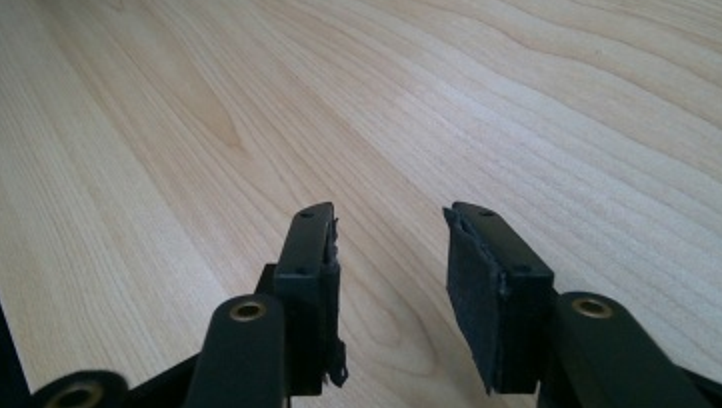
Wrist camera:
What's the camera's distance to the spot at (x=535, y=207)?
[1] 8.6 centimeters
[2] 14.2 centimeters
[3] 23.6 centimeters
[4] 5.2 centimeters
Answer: 2
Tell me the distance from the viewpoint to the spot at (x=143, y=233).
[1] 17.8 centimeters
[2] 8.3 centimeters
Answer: 1
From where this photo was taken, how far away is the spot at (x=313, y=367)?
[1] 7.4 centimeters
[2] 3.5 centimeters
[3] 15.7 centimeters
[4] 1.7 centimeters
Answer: 1
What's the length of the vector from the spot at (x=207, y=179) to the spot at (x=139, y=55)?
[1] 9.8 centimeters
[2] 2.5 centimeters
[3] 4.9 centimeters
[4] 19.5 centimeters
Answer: 1
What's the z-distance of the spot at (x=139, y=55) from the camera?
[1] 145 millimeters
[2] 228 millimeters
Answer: 2
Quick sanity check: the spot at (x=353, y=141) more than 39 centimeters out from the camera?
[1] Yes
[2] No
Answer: 2
